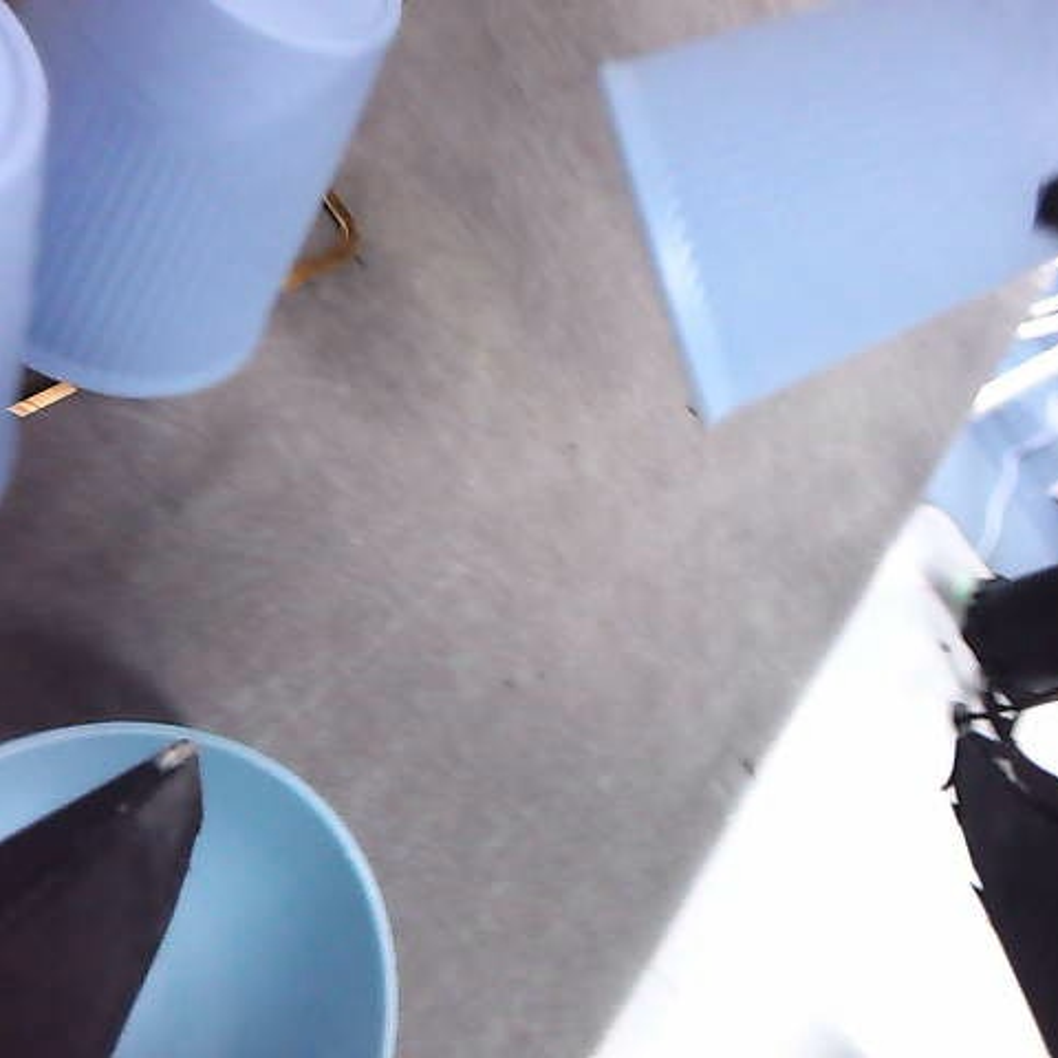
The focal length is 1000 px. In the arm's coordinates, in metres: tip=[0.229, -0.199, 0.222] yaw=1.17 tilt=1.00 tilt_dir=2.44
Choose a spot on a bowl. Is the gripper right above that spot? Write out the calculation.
Bowl: pixel (274, 926)
Where the gripper would land: (298, 986)
Offset right in the image ≈ -0.007 m
Offset up in the image ≈ 0.014 m
Image right, in the arm's axes = (cos(yaw), sin(yaw)) = (cos(1.17), sin(1.17)) = (0.390, 0.921)
Image up, in the arm's axes = (-sin(yaw), cos(yaw)) = (-0.921, 0.390)
Move = offset right × image right + offset up × image up = -0.007 × (0.390, 0.921) + 0.014 × (-0.921, 0.390) = (-0.016, -0.001) m
Target = tip + move = (0.229, -0.199) + (-0.016, -0.001) = (0.213, -0.200) m
Length of the move = √((-0.016)² + (-0.001)²) = 0.016 m
Lined up (within 0.02 m)? 0.016 < 0.02, so yes
